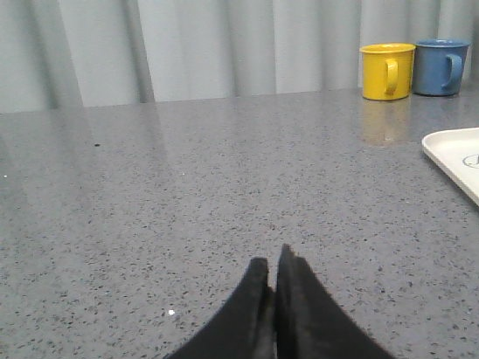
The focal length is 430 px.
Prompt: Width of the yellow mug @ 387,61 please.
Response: To grasp the yellow mug @ 387,61, the gripper must open about 65 mm.

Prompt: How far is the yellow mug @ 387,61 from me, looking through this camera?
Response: The camera's distance to the yellow mug @ 387,61 comes out to 578 mm.

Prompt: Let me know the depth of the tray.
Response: In this image, the depth of the tray is roughly 397 mm.

